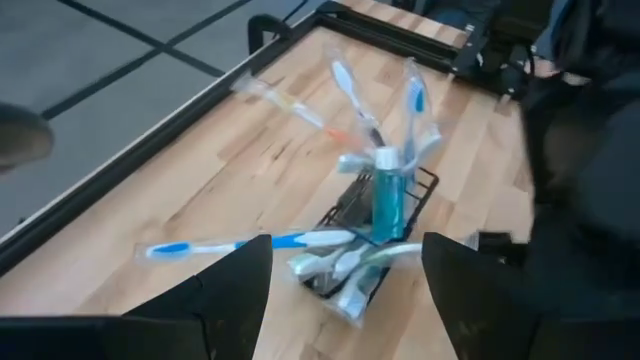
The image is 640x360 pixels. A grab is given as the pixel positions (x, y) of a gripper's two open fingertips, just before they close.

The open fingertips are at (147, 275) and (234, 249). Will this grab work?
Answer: Yes

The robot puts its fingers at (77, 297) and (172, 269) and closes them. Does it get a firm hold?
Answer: No

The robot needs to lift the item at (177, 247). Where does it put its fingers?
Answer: [[150, 271], [231, 252]]

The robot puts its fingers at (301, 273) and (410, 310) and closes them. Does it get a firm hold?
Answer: No

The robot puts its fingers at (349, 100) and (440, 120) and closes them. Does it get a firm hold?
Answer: No

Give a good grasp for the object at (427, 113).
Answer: [[324, 206], [411, 228]]

